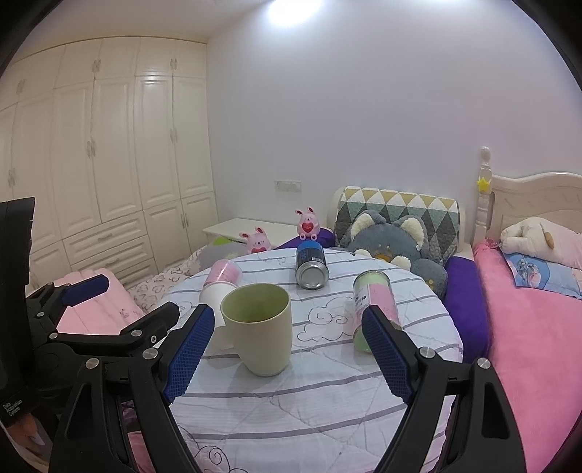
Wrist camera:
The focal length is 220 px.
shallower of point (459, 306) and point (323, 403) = point (323, 403)
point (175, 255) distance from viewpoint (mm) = 1981
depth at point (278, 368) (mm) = 248
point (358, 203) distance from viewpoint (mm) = 1142
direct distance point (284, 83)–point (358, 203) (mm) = 1029
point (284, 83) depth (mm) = 1288
